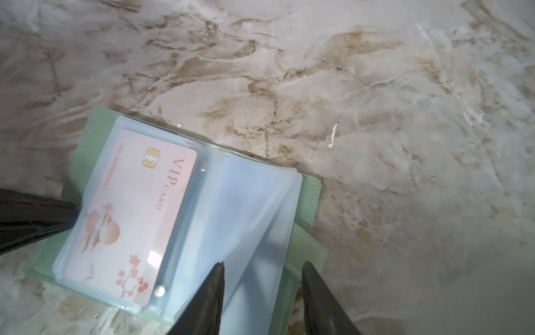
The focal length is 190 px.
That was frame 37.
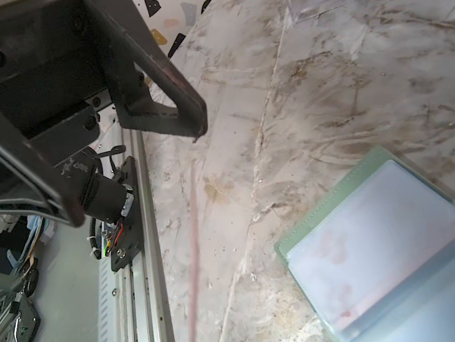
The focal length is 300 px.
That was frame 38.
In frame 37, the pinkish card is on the left.
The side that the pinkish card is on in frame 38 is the right.
